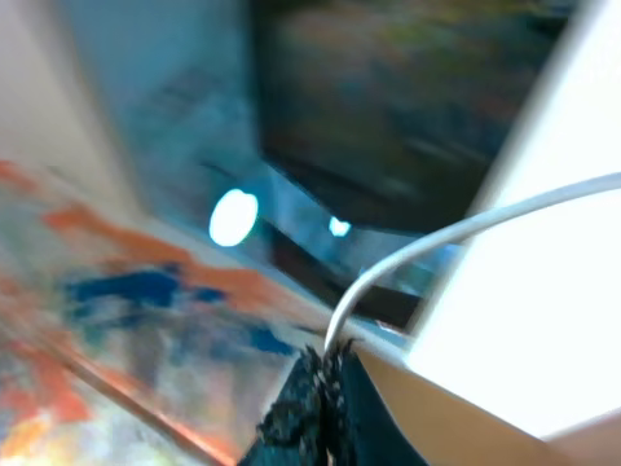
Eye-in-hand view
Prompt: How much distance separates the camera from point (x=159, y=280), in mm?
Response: 1260

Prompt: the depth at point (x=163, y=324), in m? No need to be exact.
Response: 1.18

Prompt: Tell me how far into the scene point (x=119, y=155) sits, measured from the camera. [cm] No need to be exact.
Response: 118

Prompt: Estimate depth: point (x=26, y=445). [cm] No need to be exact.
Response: 101

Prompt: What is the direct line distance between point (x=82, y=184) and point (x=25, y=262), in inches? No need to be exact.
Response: 12

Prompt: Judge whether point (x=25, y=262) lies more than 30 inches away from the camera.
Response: yes

